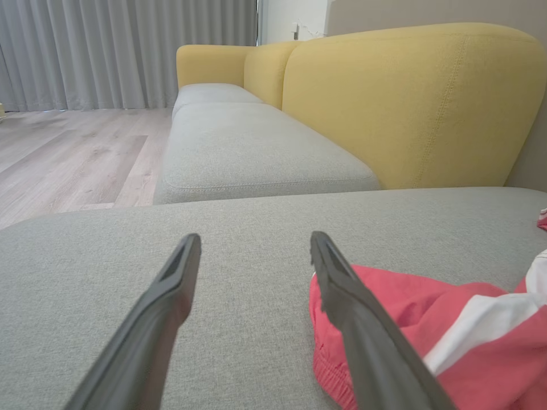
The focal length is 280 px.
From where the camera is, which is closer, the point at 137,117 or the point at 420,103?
the point at 420,103

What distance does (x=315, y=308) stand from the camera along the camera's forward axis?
22.8 cm

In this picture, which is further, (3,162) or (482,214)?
(3,162)

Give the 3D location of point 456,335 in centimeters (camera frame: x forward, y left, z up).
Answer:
(17.0, -11.1, -7.9)

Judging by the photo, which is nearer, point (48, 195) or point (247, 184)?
point (247, 184)

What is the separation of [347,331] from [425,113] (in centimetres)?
70.0

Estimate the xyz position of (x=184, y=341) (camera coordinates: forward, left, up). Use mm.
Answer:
(218, 73, -113)

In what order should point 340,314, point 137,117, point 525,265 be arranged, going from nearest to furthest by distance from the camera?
1. point 340,314
2. point 525,265
3. point 137,117

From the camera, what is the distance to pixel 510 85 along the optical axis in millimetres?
617

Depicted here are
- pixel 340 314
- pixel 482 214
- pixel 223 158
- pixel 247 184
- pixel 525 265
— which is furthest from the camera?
pixel 223 158

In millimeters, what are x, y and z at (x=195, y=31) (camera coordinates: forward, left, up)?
(3208, 909, 2014)

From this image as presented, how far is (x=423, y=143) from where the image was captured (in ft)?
2.20

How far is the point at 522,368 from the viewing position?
168mm

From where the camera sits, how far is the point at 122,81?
3194 mm

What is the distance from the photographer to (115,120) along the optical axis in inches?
106.20

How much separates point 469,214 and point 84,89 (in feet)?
12.90

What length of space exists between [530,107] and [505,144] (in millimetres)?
92

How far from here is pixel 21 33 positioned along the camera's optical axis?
107.57 inches

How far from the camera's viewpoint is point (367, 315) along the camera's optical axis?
7.1 centimetres

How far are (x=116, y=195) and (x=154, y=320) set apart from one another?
55.21 inches

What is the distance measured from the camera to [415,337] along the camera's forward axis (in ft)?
0.59

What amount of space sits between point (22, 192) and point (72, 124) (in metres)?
1.65

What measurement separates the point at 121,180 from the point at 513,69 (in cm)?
155.7
